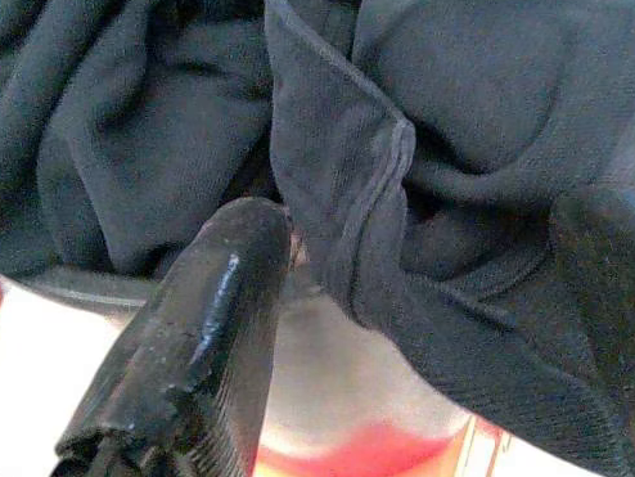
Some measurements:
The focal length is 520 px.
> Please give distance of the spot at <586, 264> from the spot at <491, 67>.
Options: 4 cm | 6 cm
6 cm
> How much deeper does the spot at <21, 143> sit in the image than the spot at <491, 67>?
3 cm.
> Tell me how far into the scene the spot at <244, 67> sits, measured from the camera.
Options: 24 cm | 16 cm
16 cm
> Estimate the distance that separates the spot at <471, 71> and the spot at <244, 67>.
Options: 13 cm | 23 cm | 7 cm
7 cm
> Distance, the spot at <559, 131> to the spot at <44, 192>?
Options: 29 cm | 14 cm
14 cm
